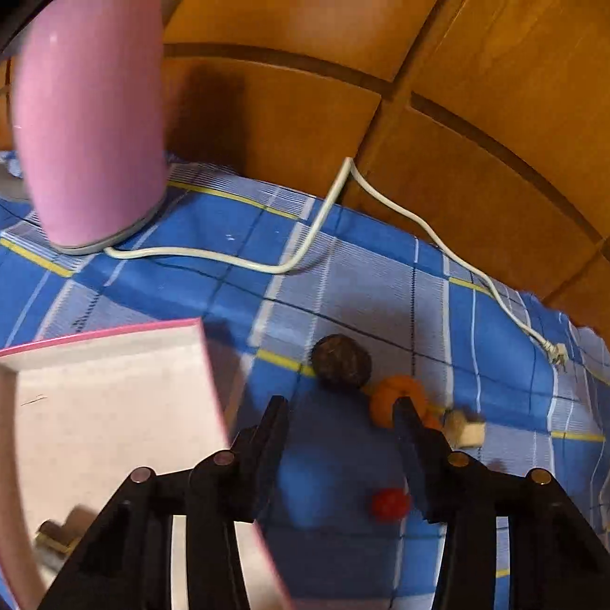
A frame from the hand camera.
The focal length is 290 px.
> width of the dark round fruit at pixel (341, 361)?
4.6 cm
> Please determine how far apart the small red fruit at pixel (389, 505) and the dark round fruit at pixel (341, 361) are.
10.3 cm
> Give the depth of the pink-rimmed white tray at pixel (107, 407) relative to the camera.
13.5 cm
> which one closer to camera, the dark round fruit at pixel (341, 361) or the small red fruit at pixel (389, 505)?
The small red fruit
